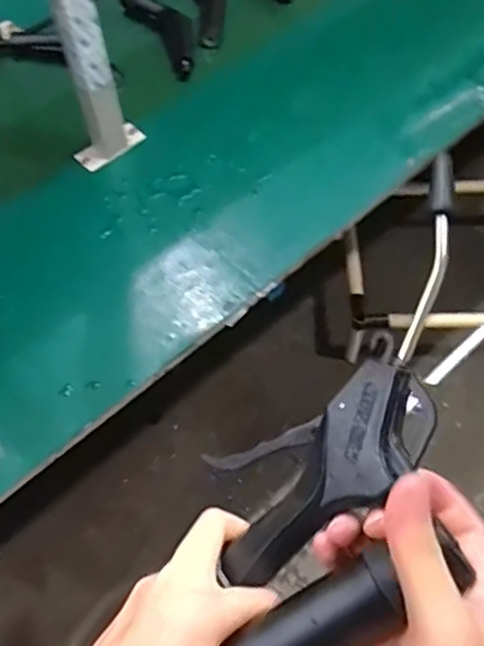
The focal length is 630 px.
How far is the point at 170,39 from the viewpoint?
0.996 m

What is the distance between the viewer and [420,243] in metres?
1.622

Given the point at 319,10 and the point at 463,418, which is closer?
the point at 319,10

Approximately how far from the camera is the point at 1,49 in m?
0.987

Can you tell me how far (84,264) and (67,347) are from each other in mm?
121

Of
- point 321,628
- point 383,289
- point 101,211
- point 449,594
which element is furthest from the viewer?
point 383,289

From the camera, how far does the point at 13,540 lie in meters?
1.310

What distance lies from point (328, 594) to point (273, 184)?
65.1cm

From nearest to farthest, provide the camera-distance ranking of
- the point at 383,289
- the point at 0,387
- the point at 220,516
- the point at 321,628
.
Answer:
the point at 321,628, the point at 220,516, the point at 0,387, the point at 383,289

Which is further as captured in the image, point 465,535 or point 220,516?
point 220,516

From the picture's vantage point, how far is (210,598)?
297 millimetres

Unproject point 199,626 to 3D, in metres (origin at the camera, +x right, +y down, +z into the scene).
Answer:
(-0.020, 0.140, 0.291)

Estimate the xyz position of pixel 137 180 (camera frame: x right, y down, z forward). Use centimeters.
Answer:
(-14.5, -19.8, 86.3)

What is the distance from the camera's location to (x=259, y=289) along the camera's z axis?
78.8 cm

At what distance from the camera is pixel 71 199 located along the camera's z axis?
846 millimetres

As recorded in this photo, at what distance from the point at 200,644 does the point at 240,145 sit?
0.733 meters

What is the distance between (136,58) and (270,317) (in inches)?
26.01

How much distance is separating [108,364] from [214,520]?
0.421 meters

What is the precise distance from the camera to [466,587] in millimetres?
277

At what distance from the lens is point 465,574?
28.0 centimetres

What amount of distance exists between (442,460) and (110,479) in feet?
2.483

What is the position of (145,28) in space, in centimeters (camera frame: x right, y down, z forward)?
(-15.8, -48.3, 101.7)

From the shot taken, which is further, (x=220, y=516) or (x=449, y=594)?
(x=220, y=516)
